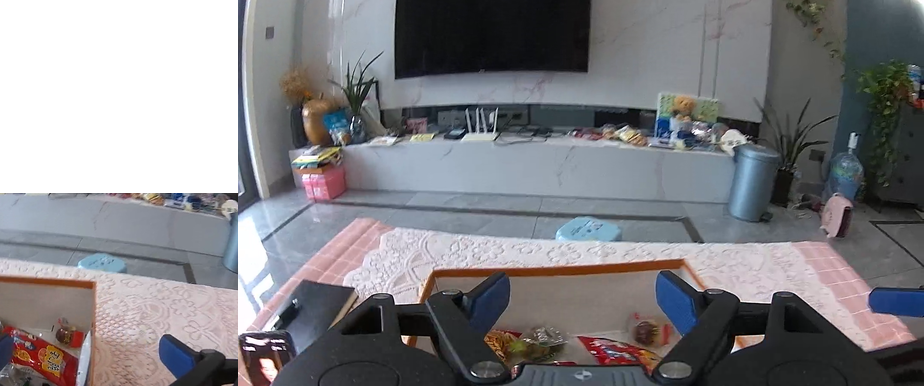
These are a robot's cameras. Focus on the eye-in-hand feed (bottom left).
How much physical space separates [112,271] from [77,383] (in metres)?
0.869

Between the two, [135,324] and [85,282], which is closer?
[85,282]

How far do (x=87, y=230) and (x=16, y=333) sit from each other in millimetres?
1520

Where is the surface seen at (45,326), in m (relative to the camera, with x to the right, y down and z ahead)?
(-0.128, 0.066, 0.407)

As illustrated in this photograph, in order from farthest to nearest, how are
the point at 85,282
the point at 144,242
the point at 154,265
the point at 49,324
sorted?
the point at 144,242 > the point at 154,265 > the point at 49,324 > the point at 85,282

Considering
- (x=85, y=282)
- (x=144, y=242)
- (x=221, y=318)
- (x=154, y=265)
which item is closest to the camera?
(x=85, y=282)

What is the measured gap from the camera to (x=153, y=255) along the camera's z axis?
1644 millimetres

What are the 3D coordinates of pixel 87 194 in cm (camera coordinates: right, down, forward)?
(-23.0, -72.0, 170.6)

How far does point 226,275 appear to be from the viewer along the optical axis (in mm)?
1521

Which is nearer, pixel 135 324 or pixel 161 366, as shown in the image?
pixel 161 366

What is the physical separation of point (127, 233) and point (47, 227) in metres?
0.617

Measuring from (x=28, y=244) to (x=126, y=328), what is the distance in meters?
1.411

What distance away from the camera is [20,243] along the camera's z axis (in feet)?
5.387

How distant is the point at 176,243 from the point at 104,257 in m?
0.739

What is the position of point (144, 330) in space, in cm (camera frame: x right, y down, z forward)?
(5.0, 7.7, 45.2)

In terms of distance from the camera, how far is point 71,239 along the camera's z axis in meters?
1.750

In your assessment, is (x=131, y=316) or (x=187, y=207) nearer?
(x=131, y=316)

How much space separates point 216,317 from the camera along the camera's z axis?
50.3 centimetres

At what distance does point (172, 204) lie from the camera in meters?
1.657

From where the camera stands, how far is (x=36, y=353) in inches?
11.92

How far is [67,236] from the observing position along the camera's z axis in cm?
177.3

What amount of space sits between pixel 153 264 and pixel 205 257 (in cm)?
45.3

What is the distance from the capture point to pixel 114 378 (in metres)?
0.357
